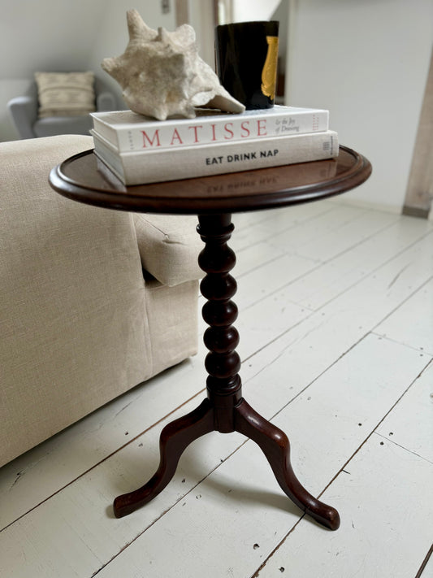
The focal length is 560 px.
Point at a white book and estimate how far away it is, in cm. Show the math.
Location: (215, 157)
Edges: (106, 164), (337, 147)
Size in the image = sqrt((337 - 106)^2 + (164 - 147)^2) = 232 px
True size ≈ 32.1 cm
Depth = focal length * true size / size in the image = 560 * 32.1 / 232 = 77.5 cm
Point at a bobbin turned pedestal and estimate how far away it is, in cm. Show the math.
Location: (218, 293)
Edges: (212, 179), (303, 510)
Size in the image = sqrt((303 - 212)^2 + (510 - 179)^2) = 343 px
True size ≈ 53.4 cm
Depth = focal length * true size / size in the image = 560 * 53.4 / 343 = 87.2 cm
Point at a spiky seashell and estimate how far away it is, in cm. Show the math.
Location: (166, 73)
Edges: (126, 49), (243, 110)
Size in the image = sqrt((243 - 126)^2 + (110 - 49)^2) = 132 px
True size ≈ 18.3 cm
Depth = focal length * true size / size in the image = 560 * 18.3 / 132 = 77.6 cm
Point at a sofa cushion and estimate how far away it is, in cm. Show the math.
Location: (169, 247)
Edges: (147, 213), (190, 280)
Size in the image = sqrt((190 - 147)^2 + (280 - 213)^2) = 80 px
True size ≈ 16.0 cm
Depth = focal length * true size / size in the image = 560 * 16.0 / 80 = 112.0 cm
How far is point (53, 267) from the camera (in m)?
0.99
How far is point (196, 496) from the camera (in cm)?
105.8
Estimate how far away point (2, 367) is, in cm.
99.3
